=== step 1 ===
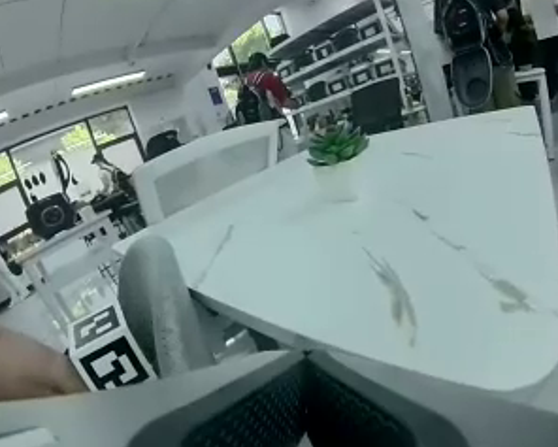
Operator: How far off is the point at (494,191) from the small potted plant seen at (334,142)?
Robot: Around 0.165 meters
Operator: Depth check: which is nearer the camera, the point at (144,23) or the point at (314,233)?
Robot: The point at (314,233)
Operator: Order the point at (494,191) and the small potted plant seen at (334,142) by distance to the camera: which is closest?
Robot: The point at (494,191)
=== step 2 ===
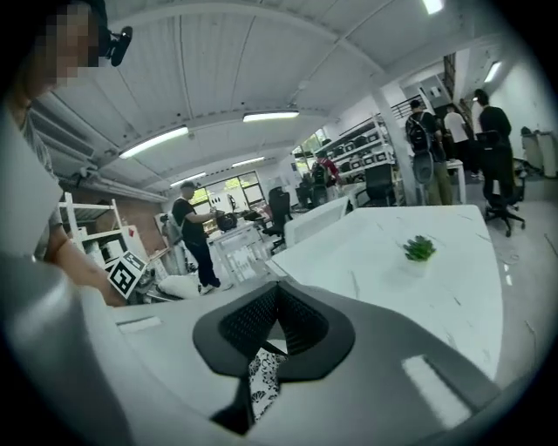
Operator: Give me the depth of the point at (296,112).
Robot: Around 2.320 meters
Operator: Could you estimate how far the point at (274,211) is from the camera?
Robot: Around 2.171 meters
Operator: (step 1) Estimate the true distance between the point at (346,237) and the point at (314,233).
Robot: Around 0.041 meters
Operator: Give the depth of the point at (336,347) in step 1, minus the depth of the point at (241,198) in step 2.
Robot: -5.037 meters
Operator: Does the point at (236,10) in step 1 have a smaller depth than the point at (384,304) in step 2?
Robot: No
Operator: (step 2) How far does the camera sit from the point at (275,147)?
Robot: Around 4.468 meters
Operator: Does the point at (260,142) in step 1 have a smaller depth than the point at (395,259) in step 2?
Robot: No
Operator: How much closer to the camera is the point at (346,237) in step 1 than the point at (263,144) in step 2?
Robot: 4.092 meters
